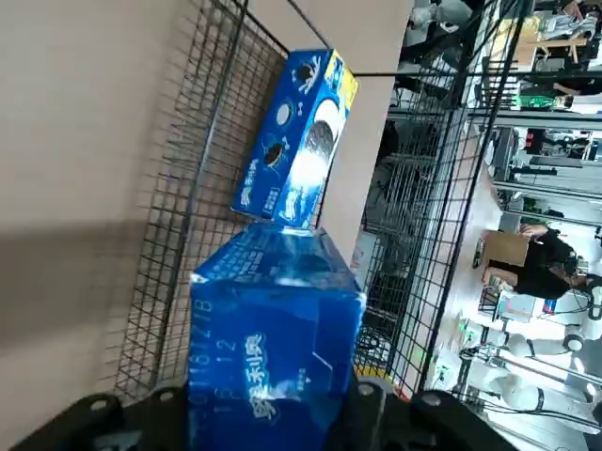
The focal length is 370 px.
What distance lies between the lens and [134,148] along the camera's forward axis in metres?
0.264

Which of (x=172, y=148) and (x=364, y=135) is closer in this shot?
(x=172, y=148)

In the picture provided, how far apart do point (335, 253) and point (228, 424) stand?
63 millimetres

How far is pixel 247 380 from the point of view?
0.301ft

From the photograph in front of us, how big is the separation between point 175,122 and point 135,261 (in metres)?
0.114

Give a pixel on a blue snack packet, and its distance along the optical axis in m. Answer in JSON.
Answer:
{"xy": [267, 338], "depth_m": 0.089}

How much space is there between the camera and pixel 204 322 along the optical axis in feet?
0.287

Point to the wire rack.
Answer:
(193, 189)

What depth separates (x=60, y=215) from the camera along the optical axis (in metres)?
0.232

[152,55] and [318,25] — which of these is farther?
[318,25]

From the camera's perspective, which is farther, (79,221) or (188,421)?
(79,221)

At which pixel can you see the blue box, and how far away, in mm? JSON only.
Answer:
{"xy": [296, 142], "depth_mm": 329}

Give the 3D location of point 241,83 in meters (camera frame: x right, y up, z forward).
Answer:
(-0.057, 0.134, 0.337)

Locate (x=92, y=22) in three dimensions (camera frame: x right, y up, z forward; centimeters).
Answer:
(-13.0, 12.8, 22.4)

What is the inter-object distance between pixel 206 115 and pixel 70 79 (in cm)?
10.9

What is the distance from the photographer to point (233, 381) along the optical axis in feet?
0.302

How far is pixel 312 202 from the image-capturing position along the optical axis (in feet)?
1.191

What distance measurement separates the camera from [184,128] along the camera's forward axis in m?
0.297

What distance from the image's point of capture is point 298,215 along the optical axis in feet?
1.142

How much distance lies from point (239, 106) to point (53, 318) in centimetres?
22.7
